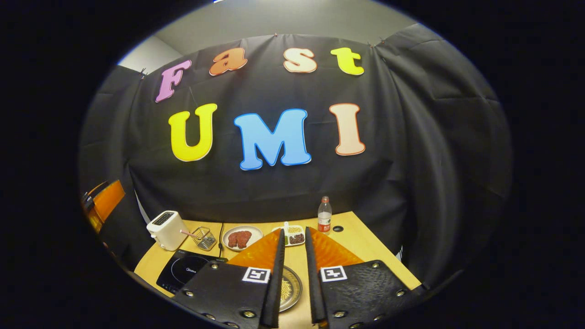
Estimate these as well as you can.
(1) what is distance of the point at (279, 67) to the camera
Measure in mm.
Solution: ~568 millimetres.
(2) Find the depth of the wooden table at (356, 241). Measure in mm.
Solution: ~519 millimetres.
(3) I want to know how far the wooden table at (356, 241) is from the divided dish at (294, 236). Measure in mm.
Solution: ~286 millimetres.
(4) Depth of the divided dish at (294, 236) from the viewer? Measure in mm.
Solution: ~611 millimetres.
